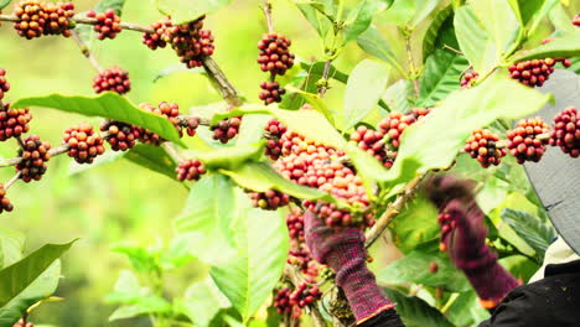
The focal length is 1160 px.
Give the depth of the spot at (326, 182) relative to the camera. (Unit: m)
1.15
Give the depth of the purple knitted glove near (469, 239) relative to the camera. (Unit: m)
1.86
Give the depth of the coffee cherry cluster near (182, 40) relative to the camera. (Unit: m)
1.36
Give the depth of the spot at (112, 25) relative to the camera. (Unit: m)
1.43
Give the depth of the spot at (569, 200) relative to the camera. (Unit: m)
1.55
